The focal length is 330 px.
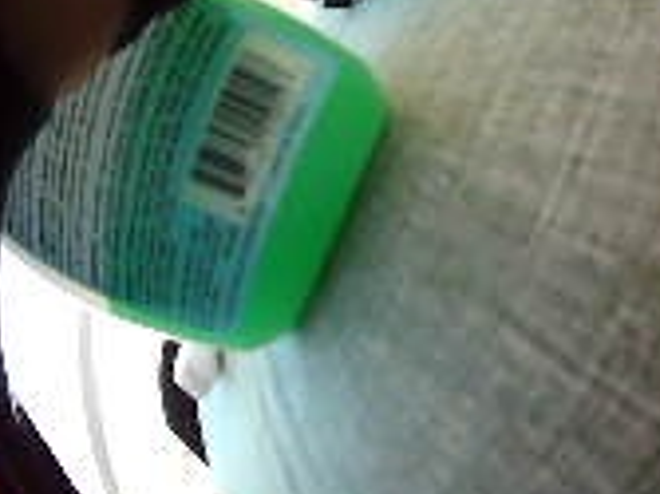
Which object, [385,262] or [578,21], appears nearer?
[578,21]

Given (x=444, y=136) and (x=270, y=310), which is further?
(x=270, y=310)

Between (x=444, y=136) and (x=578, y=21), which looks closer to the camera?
(x=578, y=21)

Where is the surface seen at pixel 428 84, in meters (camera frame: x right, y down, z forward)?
(0.018, -0.031, 0.055)

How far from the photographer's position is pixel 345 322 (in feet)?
0.207

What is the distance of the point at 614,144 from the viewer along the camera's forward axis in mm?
20

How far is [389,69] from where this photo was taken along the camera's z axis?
0.248 ft

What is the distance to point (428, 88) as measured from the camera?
0.054 m

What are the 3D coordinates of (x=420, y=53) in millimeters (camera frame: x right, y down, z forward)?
(18, -43, 62)

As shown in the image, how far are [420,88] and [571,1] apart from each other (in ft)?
0.113

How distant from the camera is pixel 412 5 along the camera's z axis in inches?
2.95

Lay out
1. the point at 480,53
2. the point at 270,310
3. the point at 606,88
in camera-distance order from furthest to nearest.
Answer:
the point at 270,310 → the point at 480,53 → the point at 606,88

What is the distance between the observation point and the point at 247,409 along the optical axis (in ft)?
0.435

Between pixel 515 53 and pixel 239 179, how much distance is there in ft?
0.187

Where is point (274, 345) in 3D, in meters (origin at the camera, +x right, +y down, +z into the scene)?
(-0.019, 0.032, 0.105)

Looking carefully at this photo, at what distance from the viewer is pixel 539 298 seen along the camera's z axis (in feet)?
0.085

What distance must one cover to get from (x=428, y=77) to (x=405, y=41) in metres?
0.025

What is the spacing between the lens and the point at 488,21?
0.042 metres

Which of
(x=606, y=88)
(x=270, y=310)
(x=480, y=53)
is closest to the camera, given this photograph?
(x=606, y=88)

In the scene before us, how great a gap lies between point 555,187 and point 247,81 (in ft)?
0.190

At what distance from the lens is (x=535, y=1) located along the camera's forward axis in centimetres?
3.2
